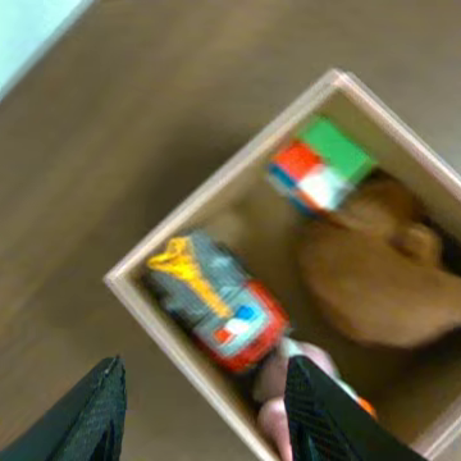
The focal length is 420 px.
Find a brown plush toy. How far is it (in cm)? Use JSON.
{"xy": [393, 301], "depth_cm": 25.3}
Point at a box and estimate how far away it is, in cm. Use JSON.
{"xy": [430, 386], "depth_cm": 26.5}
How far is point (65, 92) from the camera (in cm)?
37.2
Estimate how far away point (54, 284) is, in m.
0.35
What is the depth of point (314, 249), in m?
0.28
